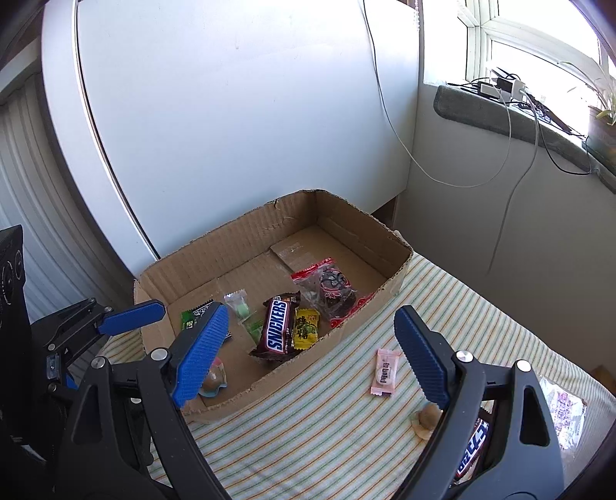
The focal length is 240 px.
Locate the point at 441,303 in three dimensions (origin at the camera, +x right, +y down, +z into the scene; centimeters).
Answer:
(15.1, 6.9, 23.5)

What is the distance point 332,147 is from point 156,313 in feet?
1.13

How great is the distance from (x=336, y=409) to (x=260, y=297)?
0.15 metres

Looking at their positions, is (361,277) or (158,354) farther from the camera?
(361,277)

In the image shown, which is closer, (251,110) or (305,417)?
(305,417)

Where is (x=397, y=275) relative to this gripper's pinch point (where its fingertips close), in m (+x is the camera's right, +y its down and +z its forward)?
(0.077, -0.007, 0.068)

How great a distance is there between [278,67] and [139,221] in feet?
0.81

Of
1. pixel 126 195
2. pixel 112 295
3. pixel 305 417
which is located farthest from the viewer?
pixel 112 295

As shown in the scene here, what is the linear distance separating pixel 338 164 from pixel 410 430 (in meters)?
0.40

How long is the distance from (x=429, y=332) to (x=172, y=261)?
25.5 cm

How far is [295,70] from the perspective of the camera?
251 millimetres

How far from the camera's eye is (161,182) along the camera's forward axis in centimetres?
21.9

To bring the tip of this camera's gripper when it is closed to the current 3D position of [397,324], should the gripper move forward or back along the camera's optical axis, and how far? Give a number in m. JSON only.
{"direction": "back", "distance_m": 0.024}

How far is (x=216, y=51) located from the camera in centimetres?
17.7

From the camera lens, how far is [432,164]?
52.8 cm

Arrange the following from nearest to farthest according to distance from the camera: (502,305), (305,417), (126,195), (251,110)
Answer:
(305,417)
(126,195)
(251,110)
(502,305)

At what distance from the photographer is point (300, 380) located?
0.19 meters

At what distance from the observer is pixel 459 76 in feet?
2.27

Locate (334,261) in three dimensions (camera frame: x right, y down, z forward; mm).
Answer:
(31, 23, 291)

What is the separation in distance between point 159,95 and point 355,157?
348 millimetres

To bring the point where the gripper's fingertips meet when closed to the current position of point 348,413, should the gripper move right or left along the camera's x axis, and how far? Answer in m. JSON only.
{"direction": "right", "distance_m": 0.033}

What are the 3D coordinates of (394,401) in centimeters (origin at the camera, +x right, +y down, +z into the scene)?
(7.6, 14.3, 16.8)

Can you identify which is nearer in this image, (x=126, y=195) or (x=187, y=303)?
(x=126, y=195)

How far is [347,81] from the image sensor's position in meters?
0.31

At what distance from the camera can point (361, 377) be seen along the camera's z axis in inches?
7.48

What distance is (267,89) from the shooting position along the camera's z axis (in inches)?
9.64

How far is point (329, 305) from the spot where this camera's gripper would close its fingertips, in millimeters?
87
